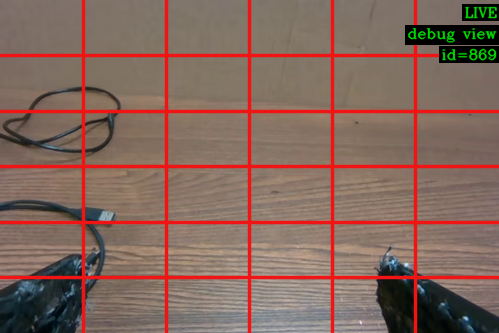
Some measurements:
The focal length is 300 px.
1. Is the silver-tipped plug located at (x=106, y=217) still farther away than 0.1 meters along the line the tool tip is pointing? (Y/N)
Y
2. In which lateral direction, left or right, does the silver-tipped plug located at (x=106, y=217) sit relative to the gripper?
left
